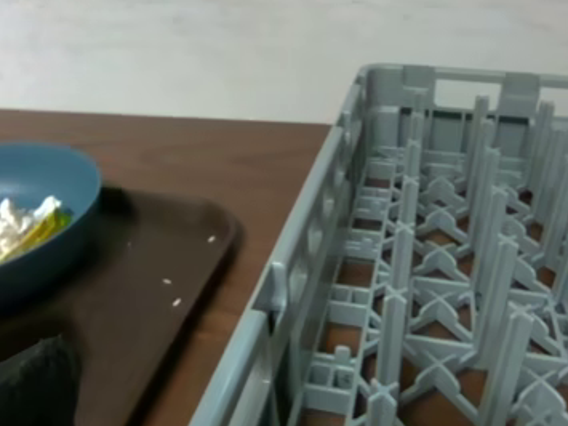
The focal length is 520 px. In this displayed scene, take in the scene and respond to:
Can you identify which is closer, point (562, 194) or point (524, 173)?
point (562, 194)

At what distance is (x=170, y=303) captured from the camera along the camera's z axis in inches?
14.24

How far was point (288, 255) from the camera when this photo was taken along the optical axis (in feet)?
0.80

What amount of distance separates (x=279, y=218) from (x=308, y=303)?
0.18 meters

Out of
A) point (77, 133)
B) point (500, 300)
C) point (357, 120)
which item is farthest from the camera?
point (77, 133)

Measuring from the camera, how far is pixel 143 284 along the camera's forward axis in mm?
381

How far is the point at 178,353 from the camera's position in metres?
0.33

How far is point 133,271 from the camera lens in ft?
1.29

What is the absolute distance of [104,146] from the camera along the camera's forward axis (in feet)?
1.92

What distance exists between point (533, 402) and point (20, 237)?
0.35 m

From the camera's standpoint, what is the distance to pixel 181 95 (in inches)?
25.02

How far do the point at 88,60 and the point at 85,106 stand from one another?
63 mm

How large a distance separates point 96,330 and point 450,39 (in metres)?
0.45

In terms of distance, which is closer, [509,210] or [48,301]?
[48,301]

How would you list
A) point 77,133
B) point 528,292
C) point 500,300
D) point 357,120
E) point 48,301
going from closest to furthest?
1. point 500,300
2. point 528,292
3. point 48,301
4. point 357,120
5. point 77,133

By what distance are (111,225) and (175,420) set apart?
0.674 feet

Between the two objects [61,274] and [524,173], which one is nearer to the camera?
[61,274]

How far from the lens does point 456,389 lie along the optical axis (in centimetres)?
27.1

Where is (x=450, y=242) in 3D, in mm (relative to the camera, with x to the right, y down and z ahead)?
(130, 23, 398)

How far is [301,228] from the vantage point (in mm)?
263

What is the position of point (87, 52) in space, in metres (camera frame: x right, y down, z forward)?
(-0.233, -0.192, 0.627)

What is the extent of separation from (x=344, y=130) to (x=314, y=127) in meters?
0.23

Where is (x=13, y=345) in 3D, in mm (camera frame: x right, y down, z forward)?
(-166, 81, 335)
